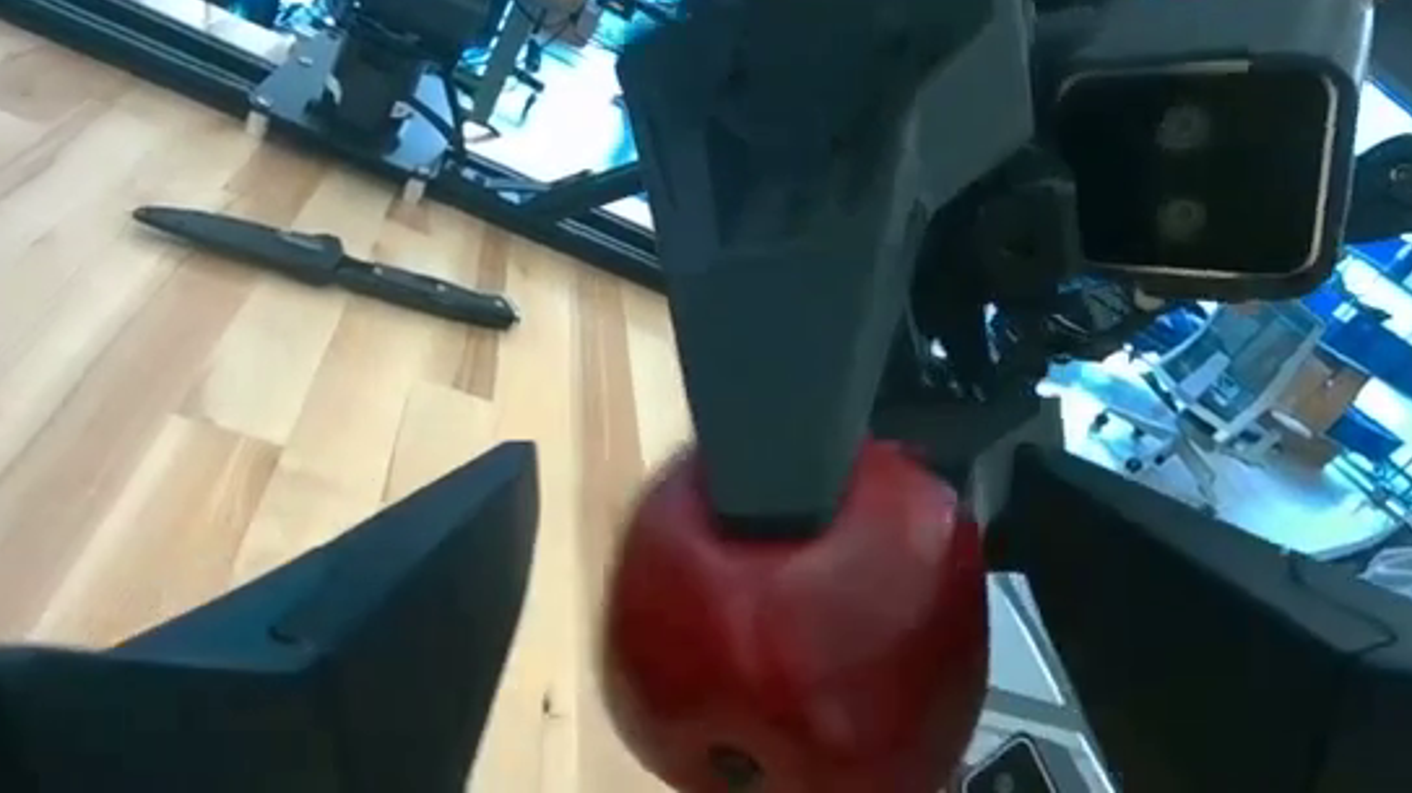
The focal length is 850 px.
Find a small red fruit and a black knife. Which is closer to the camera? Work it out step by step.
Small red fruit: pixel (797, 651), depth: about 8.3 cm
Black knife: pixel (300, 256), depth: about 45.3 cm
Depths: 8.3 < 45.3
Closer: small red fruit
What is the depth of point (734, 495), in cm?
8.9
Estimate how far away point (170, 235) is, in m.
0.431
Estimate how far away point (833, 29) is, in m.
0.115
